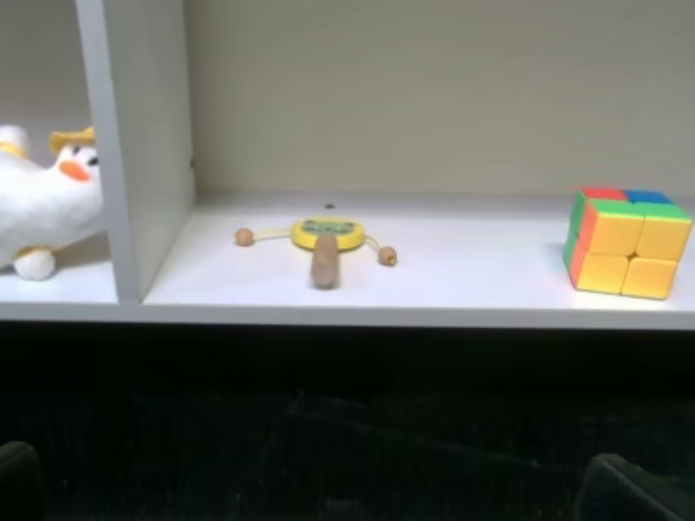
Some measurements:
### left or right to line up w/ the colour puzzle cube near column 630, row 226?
right

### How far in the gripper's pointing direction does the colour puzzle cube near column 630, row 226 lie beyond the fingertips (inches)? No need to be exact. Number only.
9

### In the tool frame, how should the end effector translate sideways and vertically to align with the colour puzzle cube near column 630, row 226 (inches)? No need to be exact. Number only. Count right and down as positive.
7, 2

